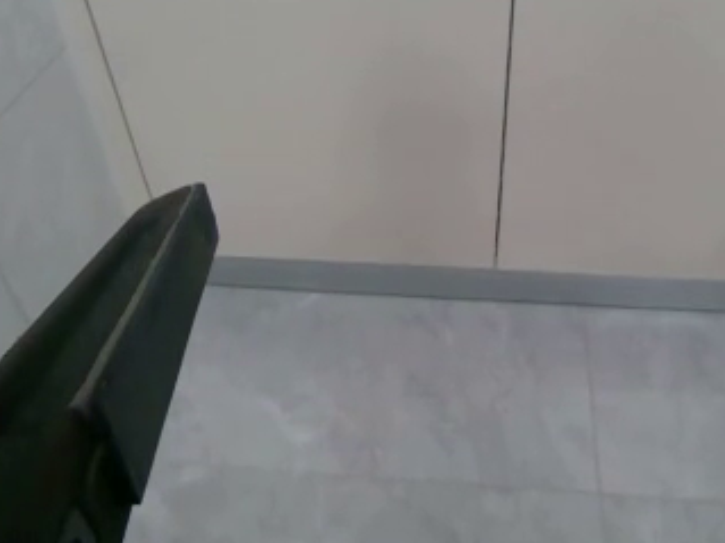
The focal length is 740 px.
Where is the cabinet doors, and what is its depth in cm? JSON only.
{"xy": [280, 26], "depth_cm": 68.9}
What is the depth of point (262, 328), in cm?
98.4
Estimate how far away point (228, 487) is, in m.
0.806
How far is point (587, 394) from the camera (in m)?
0.901
